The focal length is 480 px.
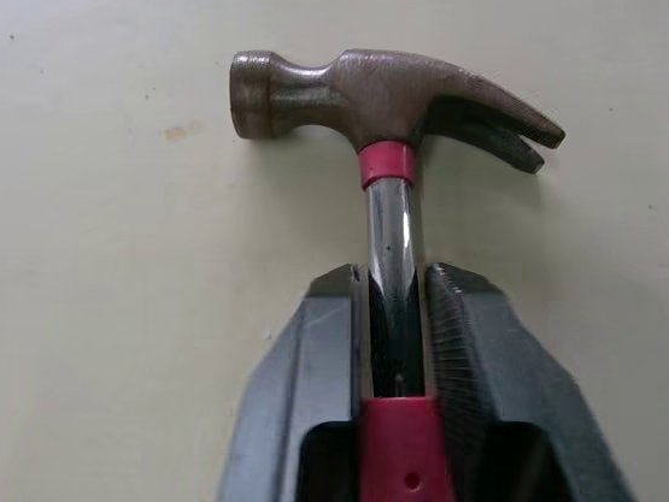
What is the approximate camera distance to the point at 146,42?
0.134 meters

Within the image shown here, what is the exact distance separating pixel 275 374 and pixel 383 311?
34 millimetres

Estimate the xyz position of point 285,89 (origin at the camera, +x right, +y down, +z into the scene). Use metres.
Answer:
(-0.011, -0.037, 0.108)

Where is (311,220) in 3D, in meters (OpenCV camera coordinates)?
(-0.005, -0.007, 0.112)

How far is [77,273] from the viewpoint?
0.109m

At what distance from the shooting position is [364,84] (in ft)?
0.348

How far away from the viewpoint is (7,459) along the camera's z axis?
95 mm

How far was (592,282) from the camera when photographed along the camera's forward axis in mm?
106

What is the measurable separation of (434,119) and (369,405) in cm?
6.7

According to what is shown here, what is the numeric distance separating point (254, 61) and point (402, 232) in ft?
0.172

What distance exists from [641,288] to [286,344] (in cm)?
8.4

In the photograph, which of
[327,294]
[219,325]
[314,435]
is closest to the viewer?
[314,435]

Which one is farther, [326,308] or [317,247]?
[317,247]

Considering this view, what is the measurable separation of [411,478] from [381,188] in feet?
0.188

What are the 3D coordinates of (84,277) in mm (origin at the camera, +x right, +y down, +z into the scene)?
(-56, 6, 108)

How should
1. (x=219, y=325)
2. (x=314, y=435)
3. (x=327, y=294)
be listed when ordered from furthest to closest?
(x=219, y=325), (x=327, y=294), (x=314, y=435)

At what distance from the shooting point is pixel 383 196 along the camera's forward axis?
0.103 metres

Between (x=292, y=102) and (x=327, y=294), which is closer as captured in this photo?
(x=327, y=294)

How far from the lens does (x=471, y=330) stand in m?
0.072

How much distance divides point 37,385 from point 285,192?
0.220 ft

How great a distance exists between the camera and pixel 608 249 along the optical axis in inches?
4.27

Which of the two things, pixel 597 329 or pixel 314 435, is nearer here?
pixel 314 435

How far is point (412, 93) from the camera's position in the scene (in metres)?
0.105
